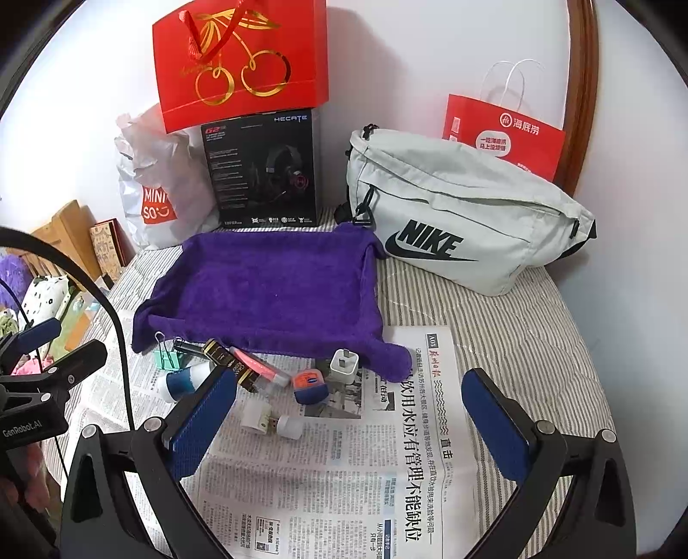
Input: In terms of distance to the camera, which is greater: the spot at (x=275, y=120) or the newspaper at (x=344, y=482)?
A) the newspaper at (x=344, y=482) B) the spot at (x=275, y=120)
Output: B
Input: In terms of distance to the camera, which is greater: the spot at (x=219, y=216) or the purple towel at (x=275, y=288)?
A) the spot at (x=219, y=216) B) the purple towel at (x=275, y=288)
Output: A
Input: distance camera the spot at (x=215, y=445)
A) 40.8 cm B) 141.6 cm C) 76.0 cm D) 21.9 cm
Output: D
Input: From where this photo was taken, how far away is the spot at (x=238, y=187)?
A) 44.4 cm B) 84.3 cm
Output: A
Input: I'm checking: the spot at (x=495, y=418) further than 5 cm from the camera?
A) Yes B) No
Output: A
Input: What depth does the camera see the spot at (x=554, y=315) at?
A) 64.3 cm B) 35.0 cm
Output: B
